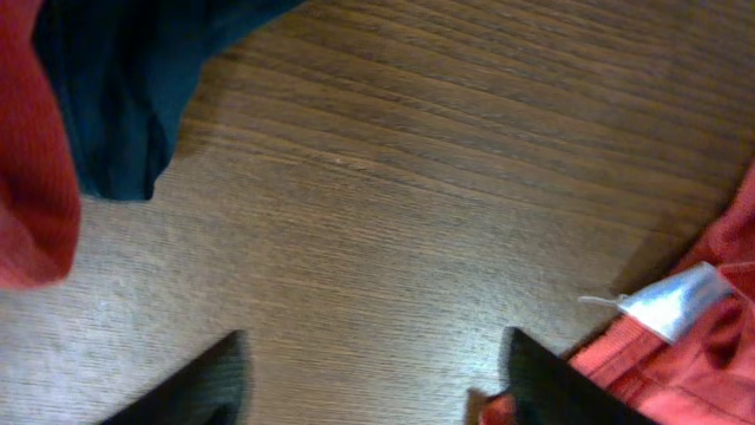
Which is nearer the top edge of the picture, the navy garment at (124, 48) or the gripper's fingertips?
the navy garment at (124, 48)

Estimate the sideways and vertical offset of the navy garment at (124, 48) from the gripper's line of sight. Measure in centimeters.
left by 5.9 cm; up by 6.8 cm

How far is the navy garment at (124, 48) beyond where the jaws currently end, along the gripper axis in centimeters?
approx. 2.7 cm

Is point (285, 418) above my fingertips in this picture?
no

